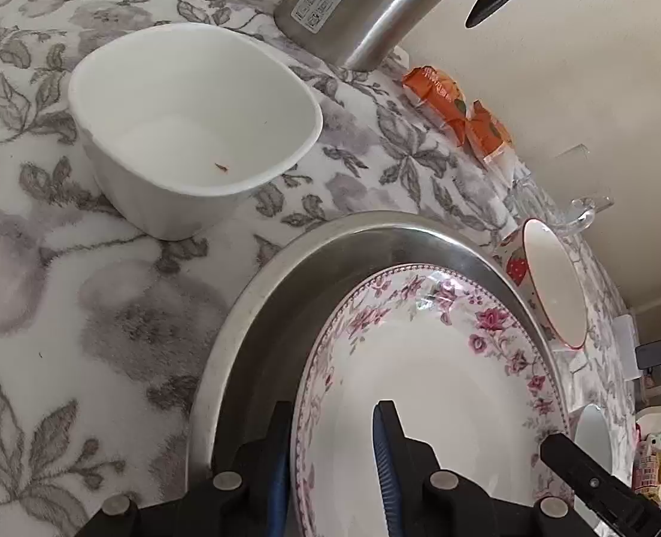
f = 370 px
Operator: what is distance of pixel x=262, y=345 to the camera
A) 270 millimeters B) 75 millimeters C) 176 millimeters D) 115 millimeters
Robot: D
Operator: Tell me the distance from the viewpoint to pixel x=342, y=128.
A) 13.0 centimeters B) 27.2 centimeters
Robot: B
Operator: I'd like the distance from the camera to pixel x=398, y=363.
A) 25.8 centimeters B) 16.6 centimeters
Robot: B
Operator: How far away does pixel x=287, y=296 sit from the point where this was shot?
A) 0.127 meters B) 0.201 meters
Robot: A
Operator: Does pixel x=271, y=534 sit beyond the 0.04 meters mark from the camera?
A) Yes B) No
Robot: A
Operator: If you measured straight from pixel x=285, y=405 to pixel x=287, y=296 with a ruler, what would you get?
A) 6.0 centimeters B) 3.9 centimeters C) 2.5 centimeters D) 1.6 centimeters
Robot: B
